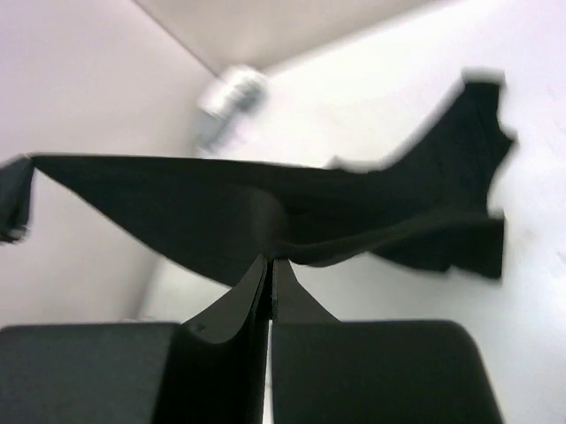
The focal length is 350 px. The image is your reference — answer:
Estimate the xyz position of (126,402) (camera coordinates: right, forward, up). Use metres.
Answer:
(-0.014, 0.029, -0.016)

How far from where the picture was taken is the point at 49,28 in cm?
74.1

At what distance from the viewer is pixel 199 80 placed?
103.2 centimetres

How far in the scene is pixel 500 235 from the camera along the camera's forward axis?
395mm

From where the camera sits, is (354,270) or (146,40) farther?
(146,40)

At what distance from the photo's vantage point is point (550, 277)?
14.29 inches

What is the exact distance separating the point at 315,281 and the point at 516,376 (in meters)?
0.284

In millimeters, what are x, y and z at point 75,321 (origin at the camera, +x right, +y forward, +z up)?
(-472, 776, -241)

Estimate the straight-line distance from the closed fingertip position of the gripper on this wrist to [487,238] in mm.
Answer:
348

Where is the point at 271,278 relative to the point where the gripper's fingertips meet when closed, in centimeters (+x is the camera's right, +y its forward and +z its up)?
(0.0, -3.3, -0.2)

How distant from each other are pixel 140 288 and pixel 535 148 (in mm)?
868

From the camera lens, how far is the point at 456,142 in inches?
18.98

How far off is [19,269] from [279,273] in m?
0.798

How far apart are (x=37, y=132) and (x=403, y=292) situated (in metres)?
0.780

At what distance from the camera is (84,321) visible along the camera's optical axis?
79.1 cm

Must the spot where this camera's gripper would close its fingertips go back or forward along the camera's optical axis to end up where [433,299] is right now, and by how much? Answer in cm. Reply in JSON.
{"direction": "forward", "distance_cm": 28.0}

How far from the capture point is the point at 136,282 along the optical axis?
0.884m

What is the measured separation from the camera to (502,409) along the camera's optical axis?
1.128 feet

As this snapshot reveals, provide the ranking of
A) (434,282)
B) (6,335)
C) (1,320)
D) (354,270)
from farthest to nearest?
1. (1,320)
2. (354,270)
3. (434,282)
4. (6,335)

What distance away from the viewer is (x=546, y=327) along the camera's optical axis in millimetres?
349

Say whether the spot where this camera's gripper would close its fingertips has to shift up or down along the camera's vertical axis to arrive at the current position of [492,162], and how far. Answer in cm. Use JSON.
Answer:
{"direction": "up", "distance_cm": 8.8}

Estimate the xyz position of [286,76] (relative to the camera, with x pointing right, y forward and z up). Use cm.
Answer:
(0.4, 86.7, 34.7)

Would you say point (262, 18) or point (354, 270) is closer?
point (354, 270)

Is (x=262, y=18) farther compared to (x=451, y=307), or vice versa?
(x=262, y=18)

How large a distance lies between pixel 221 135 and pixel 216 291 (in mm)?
412

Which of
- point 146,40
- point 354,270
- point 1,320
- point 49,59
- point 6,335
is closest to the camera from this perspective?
point 6,335

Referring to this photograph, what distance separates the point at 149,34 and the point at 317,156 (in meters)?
0.610
